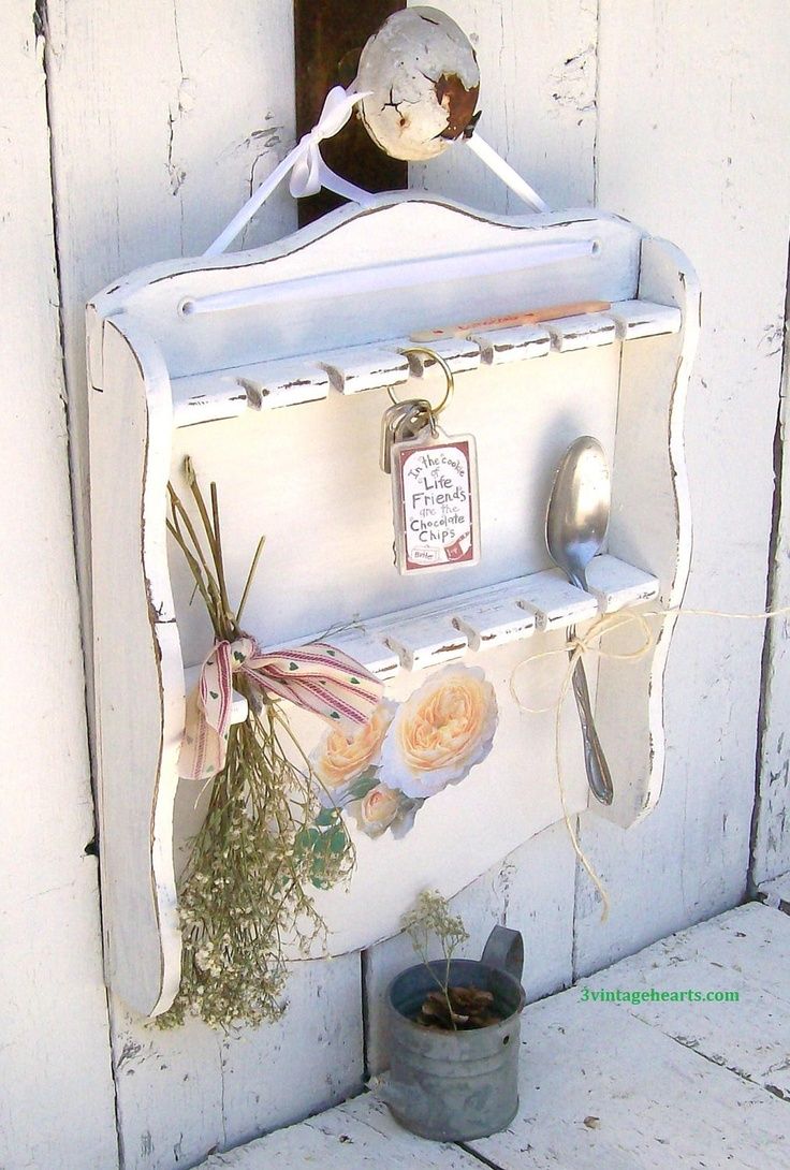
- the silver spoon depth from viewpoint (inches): 40.6
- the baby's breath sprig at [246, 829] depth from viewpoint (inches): 37.1
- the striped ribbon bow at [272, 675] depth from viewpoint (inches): 35.9
